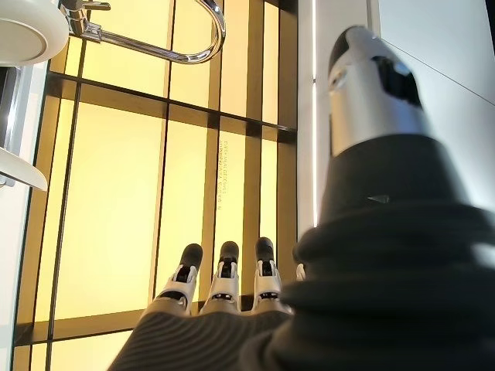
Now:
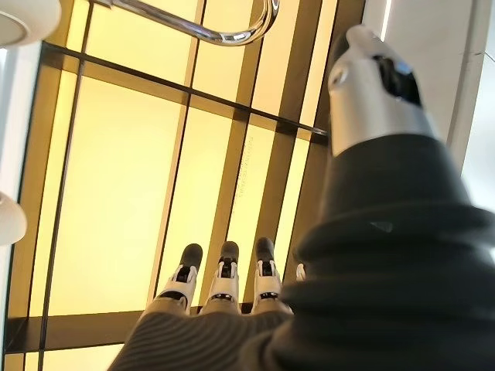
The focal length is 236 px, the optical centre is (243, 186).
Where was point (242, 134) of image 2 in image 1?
[216, 138]
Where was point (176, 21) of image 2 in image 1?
[152, 49]
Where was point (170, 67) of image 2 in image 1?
[150, 85]
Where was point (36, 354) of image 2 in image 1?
[44, 346]
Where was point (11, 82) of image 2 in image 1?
[27, 97]
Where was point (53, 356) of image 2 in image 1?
[59, 350]
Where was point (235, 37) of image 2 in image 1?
[198, 56]
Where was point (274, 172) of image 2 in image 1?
[250, 168]
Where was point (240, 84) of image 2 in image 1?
[210, 98]
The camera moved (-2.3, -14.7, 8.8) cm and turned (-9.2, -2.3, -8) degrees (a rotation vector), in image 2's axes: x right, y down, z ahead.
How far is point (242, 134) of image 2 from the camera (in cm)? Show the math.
Match in image 1: (216, 138)
Lens distortion: small
With the camera's turn undone = (216, 138) rotated by (9.2, 2.3, 8) degrees = (234, 94)
Shift in y = 94 - 134 = -40 px
Pixels from centre = 94 - 186 = -92 px
Depth = (focal length × move down - pixels from centre × move ahead) / shift = (236 × (-14.7) - (-92) × 8.8) / (-40) = (-3469.2 - (-809.6)) / (-40) = -2659.6 / (-40) = 66.5 cm
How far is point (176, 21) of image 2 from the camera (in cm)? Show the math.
Match in image 1: (152, 49)
Lens distortion: small
With the camera's turn undone = (152, 49) rotated by (9.2, 2.3, 8) degrees = (177, -17)
Shift in y = -17 - 21 = -38 px
Pixels from centre = -17 - 186 = -203 px
Depth = (focal length × move down - pixels from centre × move ahead) / shift = (236 × (-14.7) - (-203) × 8.8) / (-38) = (-3469.2 - (-1786.4)) / (-38) = -1682.8 / (-38) = 44.3 cm
